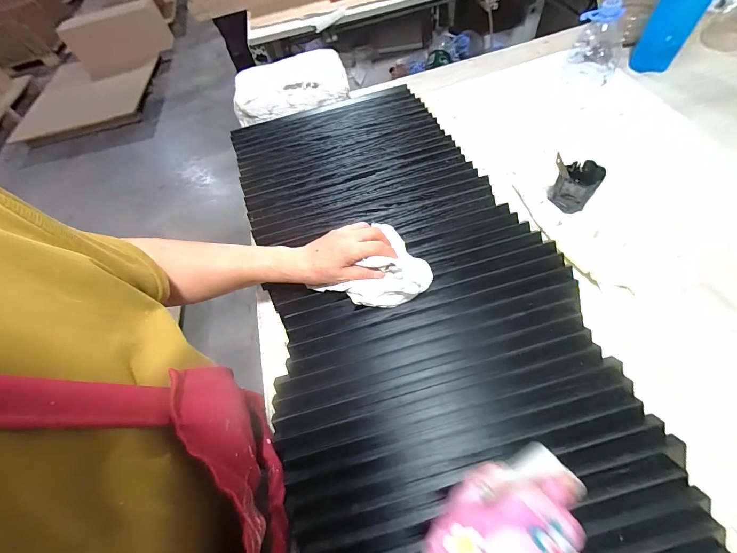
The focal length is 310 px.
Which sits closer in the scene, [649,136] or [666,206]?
[666,206]

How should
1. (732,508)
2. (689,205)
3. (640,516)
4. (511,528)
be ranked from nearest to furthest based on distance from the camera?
(511,528) < (640,516) < (732,508) < (689,205)

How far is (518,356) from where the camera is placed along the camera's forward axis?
36.8 cm

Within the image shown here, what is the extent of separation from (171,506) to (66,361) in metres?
0.101

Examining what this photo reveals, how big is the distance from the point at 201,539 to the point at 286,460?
164mm

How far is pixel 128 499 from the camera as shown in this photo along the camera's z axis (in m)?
0.164

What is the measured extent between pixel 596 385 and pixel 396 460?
23.6cm

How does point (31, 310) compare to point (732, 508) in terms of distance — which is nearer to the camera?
point (31, 310)

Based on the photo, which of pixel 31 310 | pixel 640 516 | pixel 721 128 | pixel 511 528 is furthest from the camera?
pixel 721 128

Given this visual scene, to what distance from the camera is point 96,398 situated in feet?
0.561

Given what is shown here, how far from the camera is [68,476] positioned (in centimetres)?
14.9

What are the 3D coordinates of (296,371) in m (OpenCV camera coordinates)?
(-0.091, 0.121, 0.396)

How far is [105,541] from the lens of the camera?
0.152 metres

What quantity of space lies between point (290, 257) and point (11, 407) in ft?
0.954

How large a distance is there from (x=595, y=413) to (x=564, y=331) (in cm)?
9.1

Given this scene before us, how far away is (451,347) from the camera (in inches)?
15.32

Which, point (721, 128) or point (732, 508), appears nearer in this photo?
point (732, 508)

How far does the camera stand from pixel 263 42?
1187 mm

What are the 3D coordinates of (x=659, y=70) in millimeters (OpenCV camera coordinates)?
(623, -440, 668)

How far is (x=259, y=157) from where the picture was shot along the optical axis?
63.1 cm

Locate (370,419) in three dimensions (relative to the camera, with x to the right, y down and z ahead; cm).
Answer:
(0.3, 16.5, 35.8)

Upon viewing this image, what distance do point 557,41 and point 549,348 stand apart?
798 mm

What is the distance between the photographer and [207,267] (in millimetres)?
385
